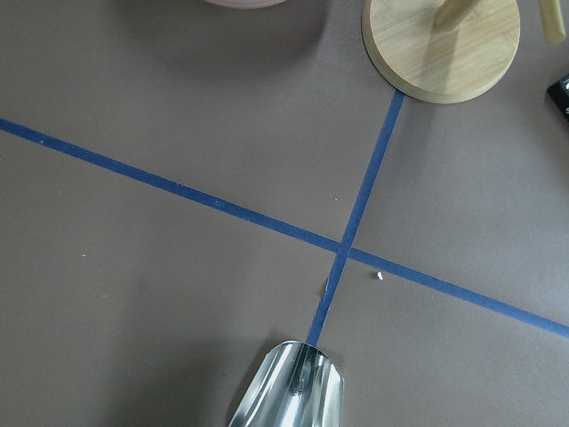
Determine whether the spot at pixel [337, 210] is located at a distance greater than 170 millimeters from the camera. (yes/no) -> yes
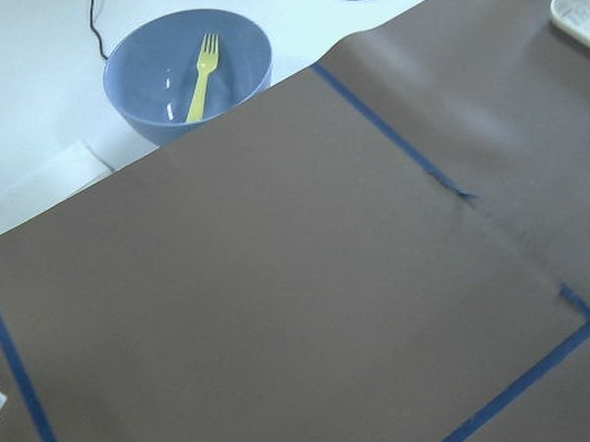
Determine whether the spot at pixel [464, 250] is located at a distance greater than 800 millimeters from the camera. (yes/no) -> no
